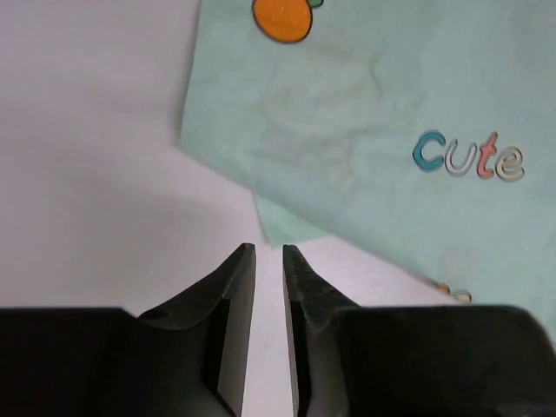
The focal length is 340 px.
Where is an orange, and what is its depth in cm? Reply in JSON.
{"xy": [282, 17], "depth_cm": 19.3}
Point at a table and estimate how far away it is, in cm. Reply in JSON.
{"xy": [87, 174], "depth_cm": 20.9}
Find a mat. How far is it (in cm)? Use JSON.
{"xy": [365, 113], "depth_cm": 21.6}
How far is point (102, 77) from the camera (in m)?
0.193
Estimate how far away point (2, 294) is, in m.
0.228
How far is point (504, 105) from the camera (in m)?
0.224
